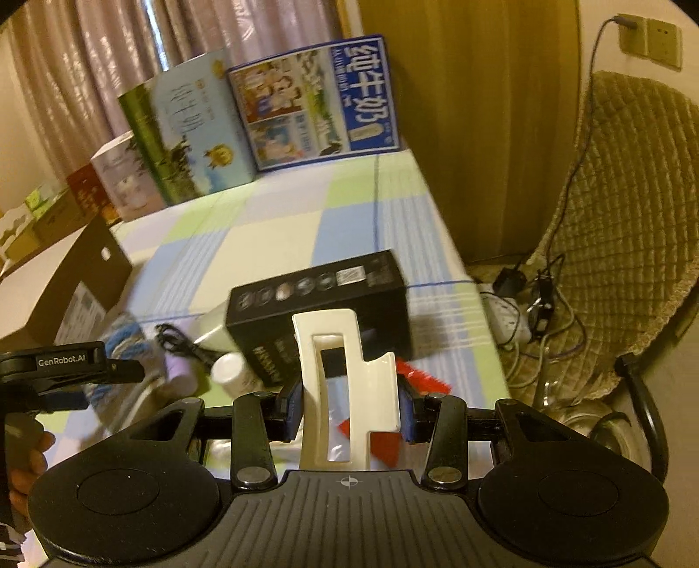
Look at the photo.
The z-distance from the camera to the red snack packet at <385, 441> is 195 millimeters.
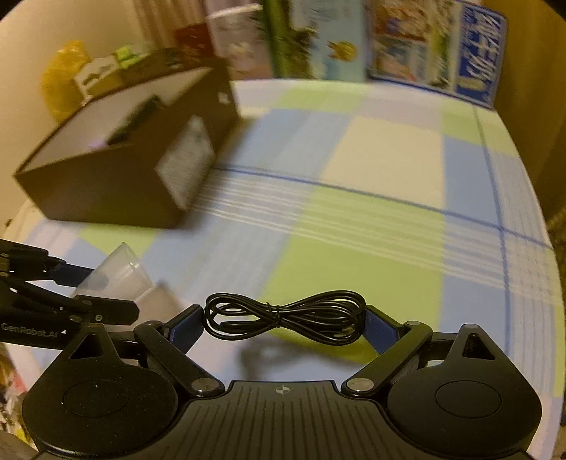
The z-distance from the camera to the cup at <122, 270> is 178 millimeters.
